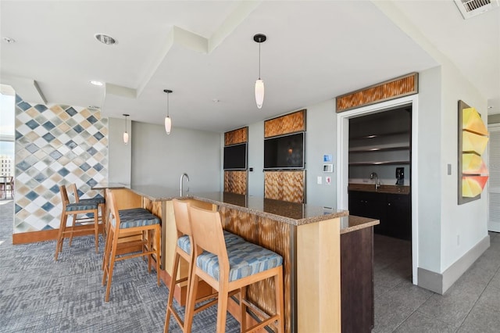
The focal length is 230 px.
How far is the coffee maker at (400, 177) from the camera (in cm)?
455.7
